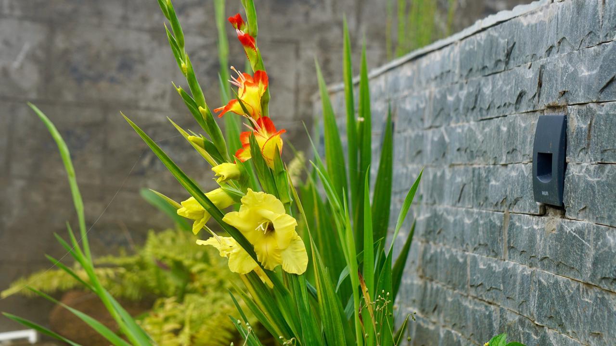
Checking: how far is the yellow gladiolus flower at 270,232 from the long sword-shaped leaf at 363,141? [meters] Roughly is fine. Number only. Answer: 0.4
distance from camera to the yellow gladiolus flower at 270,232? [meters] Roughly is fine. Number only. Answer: 1.0
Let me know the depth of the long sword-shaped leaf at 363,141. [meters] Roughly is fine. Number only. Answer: 1.4
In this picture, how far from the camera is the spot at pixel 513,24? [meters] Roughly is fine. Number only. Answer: 1.3
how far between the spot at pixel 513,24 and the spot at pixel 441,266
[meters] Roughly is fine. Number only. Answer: 0.5
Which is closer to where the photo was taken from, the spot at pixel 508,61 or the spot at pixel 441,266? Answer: spot at pixel 508,61
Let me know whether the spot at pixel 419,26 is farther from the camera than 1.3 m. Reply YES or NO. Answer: YES.
